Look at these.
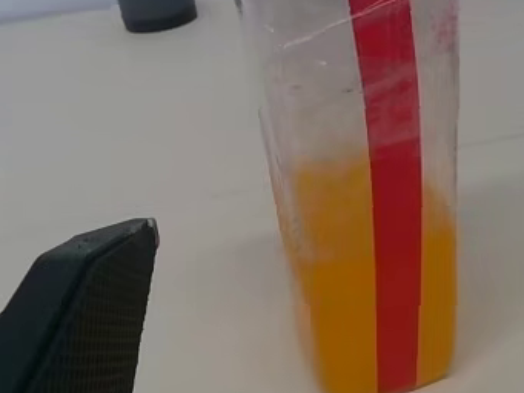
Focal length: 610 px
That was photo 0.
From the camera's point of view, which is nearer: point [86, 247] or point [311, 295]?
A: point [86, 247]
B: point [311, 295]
A

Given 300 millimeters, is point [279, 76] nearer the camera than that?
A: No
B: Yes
B

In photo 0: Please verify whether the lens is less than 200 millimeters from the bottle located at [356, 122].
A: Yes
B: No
A

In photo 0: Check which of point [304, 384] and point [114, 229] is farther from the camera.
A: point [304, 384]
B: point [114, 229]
A

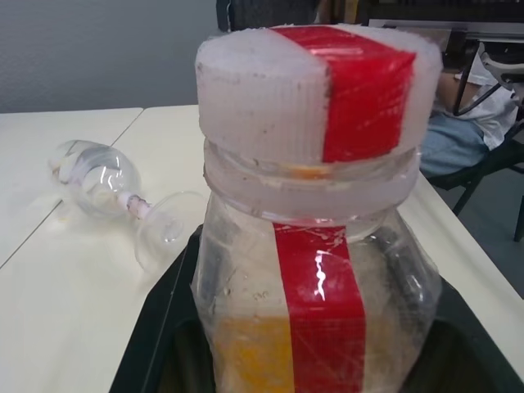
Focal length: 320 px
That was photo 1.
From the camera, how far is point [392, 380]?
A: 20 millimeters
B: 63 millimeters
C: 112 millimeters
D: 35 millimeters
B

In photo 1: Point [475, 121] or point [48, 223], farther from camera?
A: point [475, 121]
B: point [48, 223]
A

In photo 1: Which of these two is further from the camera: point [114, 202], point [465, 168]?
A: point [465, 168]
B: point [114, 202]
A

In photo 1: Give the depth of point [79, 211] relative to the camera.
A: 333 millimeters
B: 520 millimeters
A

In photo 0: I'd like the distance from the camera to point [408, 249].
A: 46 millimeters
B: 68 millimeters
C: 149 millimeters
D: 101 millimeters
C

